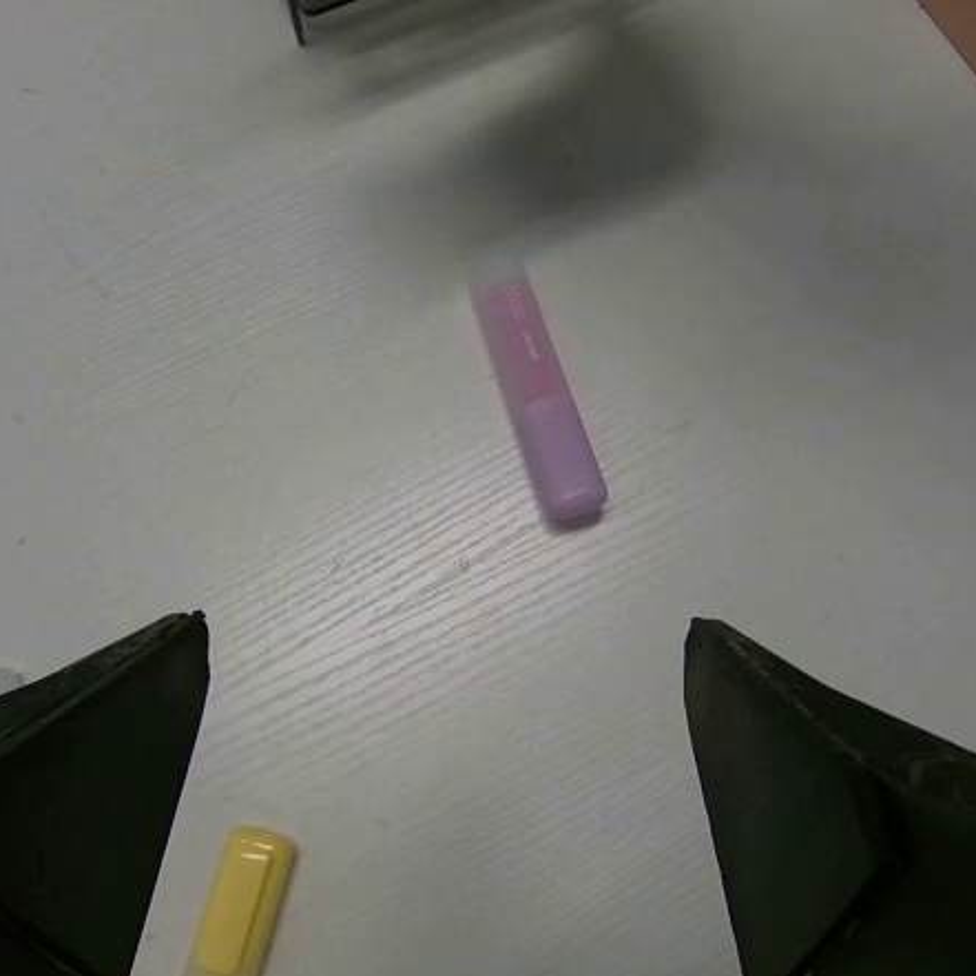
Operator: From the camera's view, is the claim 'the purple highlighter at (561, 459) is not right of the yellow highlighter at (251, 879)' mistaken?
Robot: yes
Operator: Which direction, right or left, do you sweep the yellow highlighter at (251, 879) to get it farther from the gripper, as the camera sees it?
Robot: left
Operator: Rejecting the object shown lower in the frame, which of the yellow highlighter at (251, 879) or the purple highlighter at (561, 459) would be chosen?
Robot: the purple highlighter
